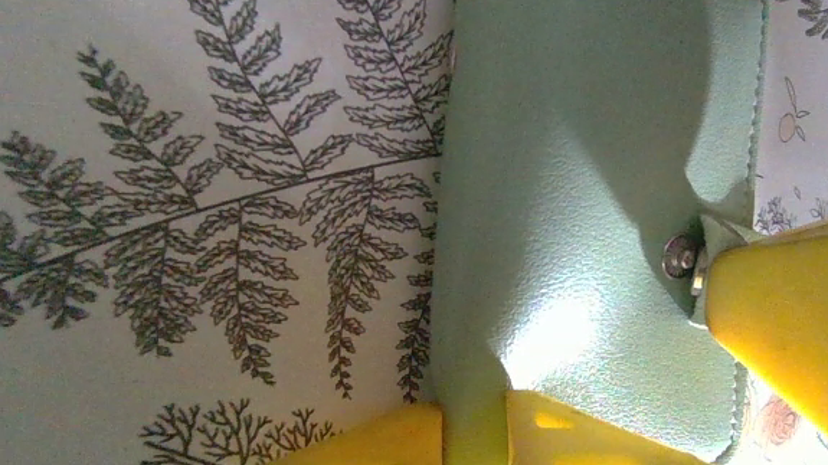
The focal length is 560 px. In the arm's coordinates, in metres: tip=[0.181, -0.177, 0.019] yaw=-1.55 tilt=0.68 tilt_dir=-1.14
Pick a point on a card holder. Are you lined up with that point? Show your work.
Card holder: at (591, 144)
Where the gripper would land if lowered straight down: (476, 423)
Error right in the image: about 0.018 m
Error up in the image: about 0.046 m
Image right, in the arm's axes = (cos(yaw), sin(yaw)) = (cos(-1.55), sin(-1.55)) = (0.021, -1.000)
Image up, in the arm's axes = (-sin(yaw), cos(yaw)) = (1.000, 0.021)
Move = error right * image right + error up * image up = 0.018 * (0.021, -1.000) + 0.046 * (1.000, 0.021) = (0.046, -0.017) m
Target = tip + move = (0.181, -0.177) + (0.046, -0.017) = (0.227, -0.194) m
Length of the move = sqrt(0.046^2 + (-0.017)^2) = 0.049 m
Lined up (within 0.02 m)? 0.049 >= 0.02, so no
